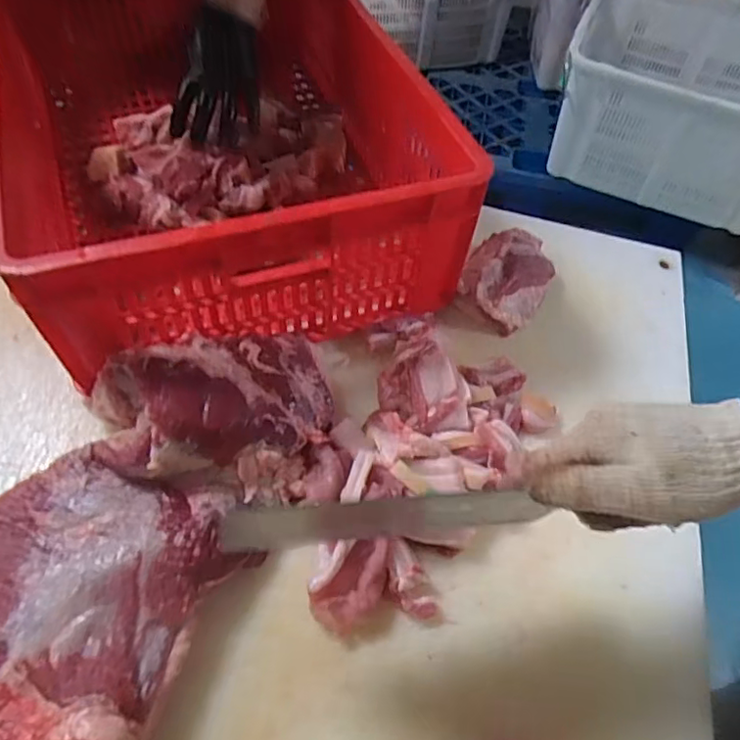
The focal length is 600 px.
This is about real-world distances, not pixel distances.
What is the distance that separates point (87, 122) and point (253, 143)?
258 mm

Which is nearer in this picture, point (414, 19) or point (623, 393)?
point (623, 393)

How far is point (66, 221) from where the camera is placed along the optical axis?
698mm

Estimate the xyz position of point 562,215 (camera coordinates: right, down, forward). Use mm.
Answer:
(575, -459, 1746)

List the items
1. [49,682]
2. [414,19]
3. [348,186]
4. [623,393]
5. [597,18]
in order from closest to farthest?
[49,682]
[623,393]
[348,186]
[597,18]
[414,19]

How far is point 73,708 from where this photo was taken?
0.388m

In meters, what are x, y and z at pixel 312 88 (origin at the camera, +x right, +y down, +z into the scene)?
(-0.087, -0.433, 0.922)

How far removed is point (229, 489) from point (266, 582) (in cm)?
8.0

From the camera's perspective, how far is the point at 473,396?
1.862ft

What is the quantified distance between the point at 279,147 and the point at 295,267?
1.019ft

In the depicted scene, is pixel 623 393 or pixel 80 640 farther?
pixel 623 393

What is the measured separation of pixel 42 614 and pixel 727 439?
18.11 inches

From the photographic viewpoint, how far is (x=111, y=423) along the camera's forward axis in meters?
0.553

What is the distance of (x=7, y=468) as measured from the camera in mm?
535

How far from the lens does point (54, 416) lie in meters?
0.571

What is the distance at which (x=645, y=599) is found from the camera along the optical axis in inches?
19.72

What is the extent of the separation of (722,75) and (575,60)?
646 millimetres

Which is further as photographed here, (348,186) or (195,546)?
(348,186)

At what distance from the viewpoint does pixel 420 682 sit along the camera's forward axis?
0.452m

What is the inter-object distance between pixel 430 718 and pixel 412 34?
2.090 meters

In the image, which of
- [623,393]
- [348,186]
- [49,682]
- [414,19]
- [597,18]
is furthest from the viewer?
[414,19]

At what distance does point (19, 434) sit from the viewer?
55.8cm

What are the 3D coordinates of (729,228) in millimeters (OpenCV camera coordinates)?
(1007, -395, 1615)
